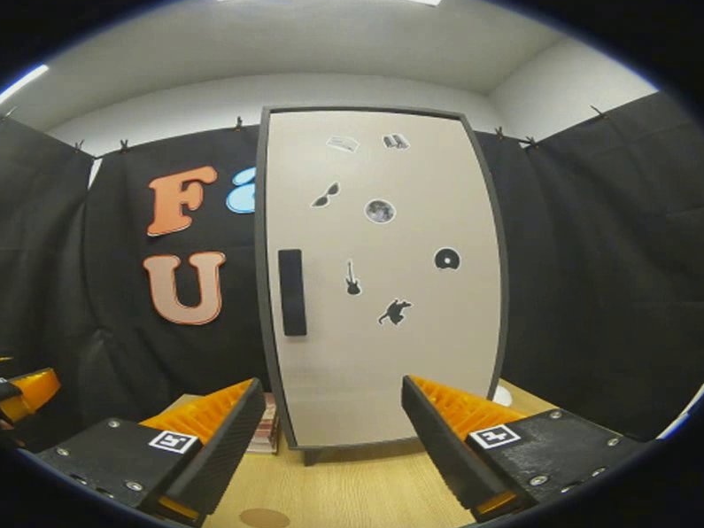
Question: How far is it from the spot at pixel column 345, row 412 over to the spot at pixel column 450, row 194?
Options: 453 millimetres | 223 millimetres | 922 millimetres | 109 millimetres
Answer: 453 millimetres

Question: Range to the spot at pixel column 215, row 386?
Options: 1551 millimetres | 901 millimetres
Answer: 901 millimetres

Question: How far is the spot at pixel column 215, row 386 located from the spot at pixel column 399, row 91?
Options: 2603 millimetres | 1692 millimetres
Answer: 2603 millimetres

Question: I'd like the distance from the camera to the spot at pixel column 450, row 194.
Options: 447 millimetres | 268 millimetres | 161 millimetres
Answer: 447 millimetres

